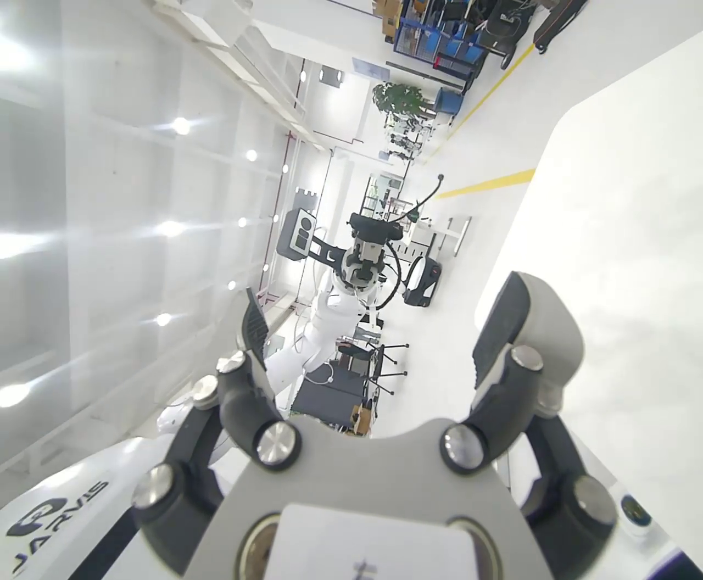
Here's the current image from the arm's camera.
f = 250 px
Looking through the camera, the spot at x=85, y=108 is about 3.13 m away.
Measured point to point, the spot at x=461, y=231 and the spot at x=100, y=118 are 5.04 m apart.
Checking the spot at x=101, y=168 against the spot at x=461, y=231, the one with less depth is the spot at x=461, y=231.
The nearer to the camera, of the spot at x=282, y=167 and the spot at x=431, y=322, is the spot at x=431, y=322.
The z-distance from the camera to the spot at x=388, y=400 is 3.82 m.
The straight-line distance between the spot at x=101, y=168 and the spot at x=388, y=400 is 5.39 m.
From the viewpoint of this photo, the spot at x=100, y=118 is 3.32 m away.
